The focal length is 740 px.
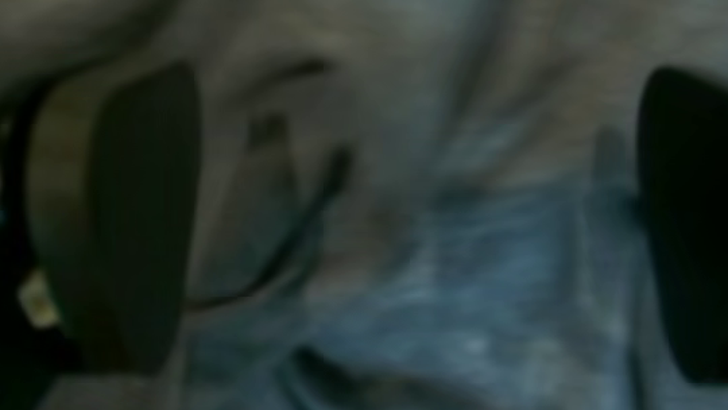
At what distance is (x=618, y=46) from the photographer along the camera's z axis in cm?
20.4

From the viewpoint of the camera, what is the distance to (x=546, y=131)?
20.4 centimetres

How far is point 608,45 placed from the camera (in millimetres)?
204

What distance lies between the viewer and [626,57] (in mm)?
204
